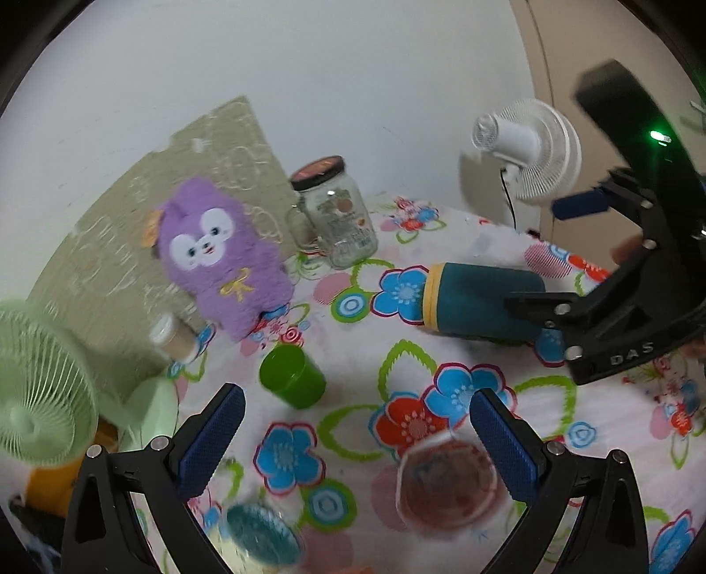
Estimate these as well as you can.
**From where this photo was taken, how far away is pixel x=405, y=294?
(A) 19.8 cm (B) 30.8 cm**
B

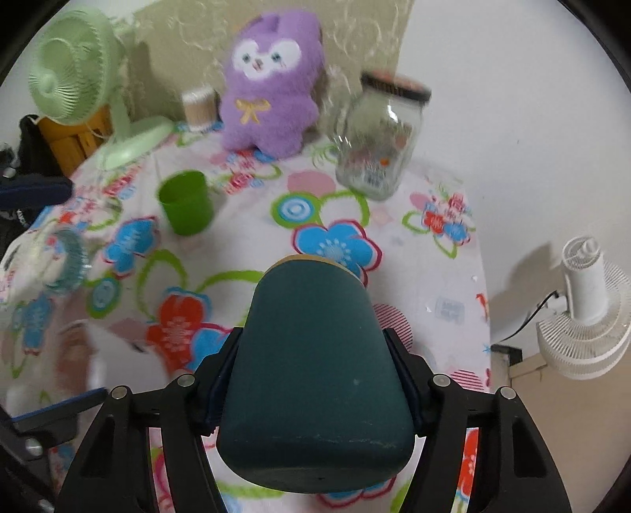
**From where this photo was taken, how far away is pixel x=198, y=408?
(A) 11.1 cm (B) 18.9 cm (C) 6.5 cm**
C

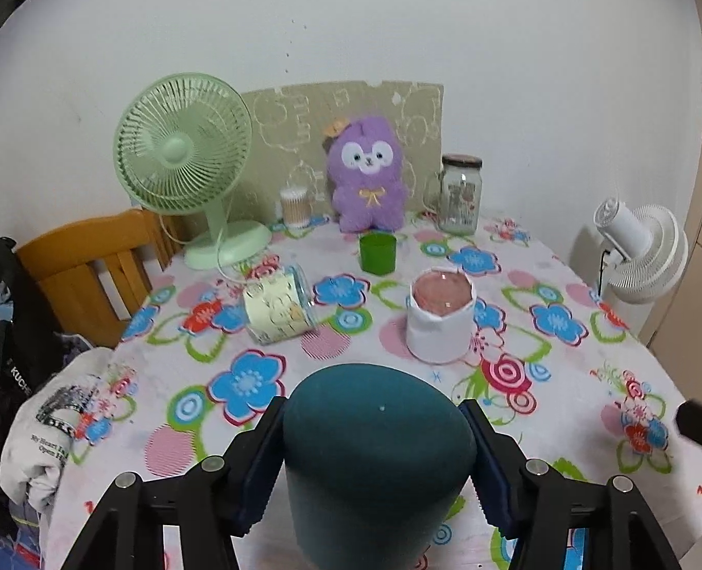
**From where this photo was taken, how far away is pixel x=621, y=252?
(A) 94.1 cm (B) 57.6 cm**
B

